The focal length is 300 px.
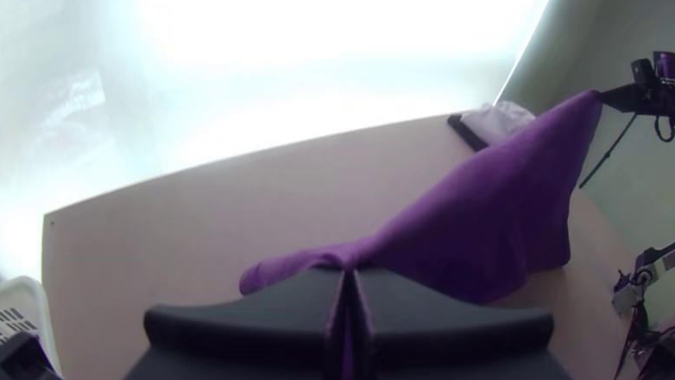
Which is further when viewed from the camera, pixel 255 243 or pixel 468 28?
pixel 468 28

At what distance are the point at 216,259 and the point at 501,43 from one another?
1075 millimetres

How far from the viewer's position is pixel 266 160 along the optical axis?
0.490 meters

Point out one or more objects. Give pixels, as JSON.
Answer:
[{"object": "shirt", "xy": [489, 207]}, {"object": "white basket", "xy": [5, 328]}]

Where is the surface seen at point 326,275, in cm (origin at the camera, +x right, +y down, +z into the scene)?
(-0.3, 2.4, 8.3)

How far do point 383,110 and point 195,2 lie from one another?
1.868 ft

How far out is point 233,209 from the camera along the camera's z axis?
41.0 cm

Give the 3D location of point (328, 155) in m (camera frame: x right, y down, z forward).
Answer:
(-0.016, -0.063, 0.533)

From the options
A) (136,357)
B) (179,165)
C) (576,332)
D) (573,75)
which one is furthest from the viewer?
(573,75)

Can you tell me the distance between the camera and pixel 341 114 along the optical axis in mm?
726

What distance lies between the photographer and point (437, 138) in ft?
2.142

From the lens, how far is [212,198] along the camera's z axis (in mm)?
415

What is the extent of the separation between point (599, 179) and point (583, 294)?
45.53 inches

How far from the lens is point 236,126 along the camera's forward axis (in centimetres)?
58.1

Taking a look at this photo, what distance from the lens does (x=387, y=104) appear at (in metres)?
0.790

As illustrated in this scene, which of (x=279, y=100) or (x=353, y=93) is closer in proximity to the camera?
(x=279, y=100)

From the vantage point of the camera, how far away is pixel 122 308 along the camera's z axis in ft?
0.890

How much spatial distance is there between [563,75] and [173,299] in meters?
2.189
